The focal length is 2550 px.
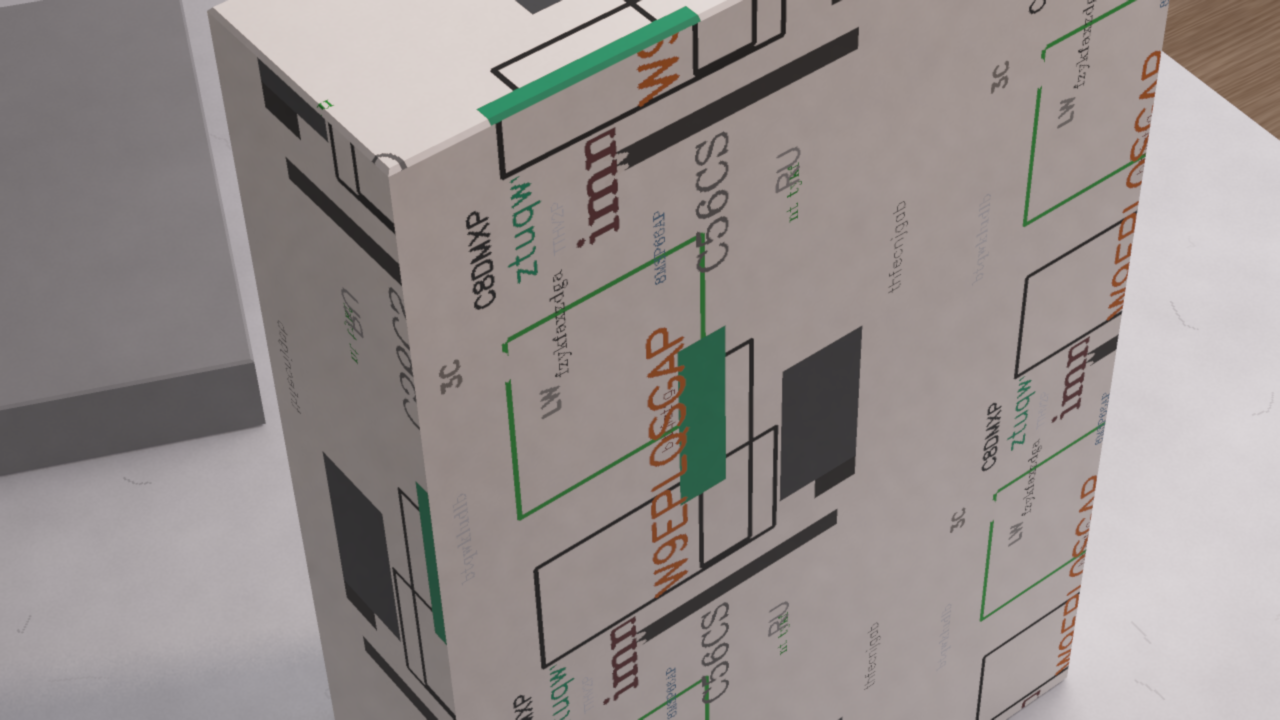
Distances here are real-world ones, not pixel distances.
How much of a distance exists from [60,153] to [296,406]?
0.309m

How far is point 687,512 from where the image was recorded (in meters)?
0.477

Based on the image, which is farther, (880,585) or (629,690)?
(880,585)

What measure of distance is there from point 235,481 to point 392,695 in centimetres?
20.1

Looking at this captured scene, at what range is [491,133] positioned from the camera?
383mm

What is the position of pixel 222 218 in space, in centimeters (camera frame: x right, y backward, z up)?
(-11.8, -72.0, 4.0)

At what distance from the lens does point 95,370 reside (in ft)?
2.224

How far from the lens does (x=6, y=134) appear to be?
0.749m

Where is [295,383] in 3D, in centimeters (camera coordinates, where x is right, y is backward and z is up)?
(-6.1, -45.4, -0.4)

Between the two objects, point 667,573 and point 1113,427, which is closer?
point 667,573

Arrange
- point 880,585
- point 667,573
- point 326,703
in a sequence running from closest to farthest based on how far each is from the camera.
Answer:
1. point 667,573
2. point 880,585
3. point 326,703

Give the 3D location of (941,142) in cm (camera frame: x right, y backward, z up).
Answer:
(5.5, -46.1, 3.9)

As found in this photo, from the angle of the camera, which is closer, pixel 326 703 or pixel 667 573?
pixel 667 573

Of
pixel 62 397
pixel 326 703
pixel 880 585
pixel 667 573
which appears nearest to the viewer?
pixel 667 573

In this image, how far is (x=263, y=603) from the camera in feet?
2.141

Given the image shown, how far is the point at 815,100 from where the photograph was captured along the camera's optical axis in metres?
0.430

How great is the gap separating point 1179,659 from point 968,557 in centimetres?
10.1

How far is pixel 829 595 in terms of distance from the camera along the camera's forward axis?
52.9 cm

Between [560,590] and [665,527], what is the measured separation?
24 millimetres

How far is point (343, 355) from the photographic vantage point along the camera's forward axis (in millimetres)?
427

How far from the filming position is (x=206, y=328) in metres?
0.688

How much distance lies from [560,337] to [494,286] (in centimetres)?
2.2

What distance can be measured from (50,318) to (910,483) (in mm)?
276
